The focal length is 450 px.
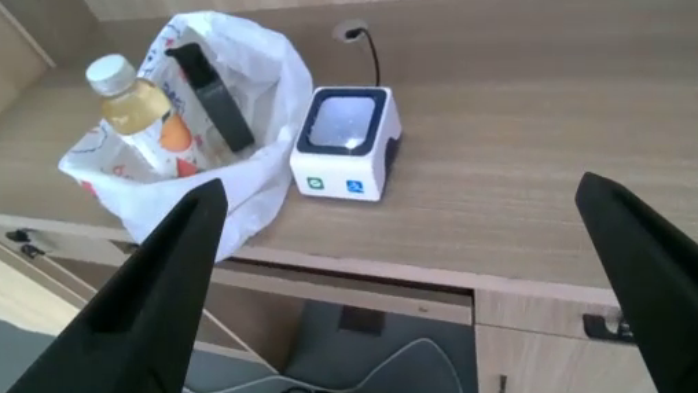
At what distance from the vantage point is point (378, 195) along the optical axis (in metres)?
0.475

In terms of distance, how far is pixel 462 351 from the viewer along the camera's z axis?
41.76 inches

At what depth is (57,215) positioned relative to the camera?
0.595 metres

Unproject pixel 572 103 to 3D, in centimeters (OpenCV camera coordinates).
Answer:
(26.0, -10.8, 51.8)

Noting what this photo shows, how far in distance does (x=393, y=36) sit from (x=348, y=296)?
39.4 cm

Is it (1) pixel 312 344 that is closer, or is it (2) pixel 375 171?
(2) pixel 375 171

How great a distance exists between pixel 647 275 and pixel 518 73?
537 millimetres

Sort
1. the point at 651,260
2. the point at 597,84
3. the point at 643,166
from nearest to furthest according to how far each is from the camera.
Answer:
the point at 651,260
the point at 643,166
the point at 597,84

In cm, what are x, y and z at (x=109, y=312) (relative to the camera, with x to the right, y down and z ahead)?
(-4.2, 2.1, 7.9)

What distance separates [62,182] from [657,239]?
0.717m

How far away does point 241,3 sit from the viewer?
829 mm

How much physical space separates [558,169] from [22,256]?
92.3cm

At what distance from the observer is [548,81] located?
1.801 feet

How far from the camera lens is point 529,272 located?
15.74 inches

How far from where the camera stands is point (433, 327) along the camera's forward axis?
1120mm

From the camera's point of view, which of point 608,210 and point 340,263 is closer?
point 608,210

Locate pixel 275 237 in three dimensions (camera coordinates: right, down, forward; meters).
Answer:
(-0.079, 0.044, 0.489)

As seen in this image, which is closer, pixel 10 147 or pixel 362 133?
pixel 362 133

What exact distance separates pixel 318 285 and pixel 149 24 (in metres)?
0.664

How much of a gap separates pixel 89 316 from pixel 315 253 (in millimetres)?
389

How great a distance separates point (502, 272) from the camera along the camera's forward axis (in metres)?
0.405

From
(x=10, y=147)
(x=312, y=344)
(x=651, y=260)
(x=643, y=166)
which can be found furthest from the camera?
(x=312, y=344)

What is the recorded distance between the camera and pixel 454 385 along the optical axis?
1016 millimetres
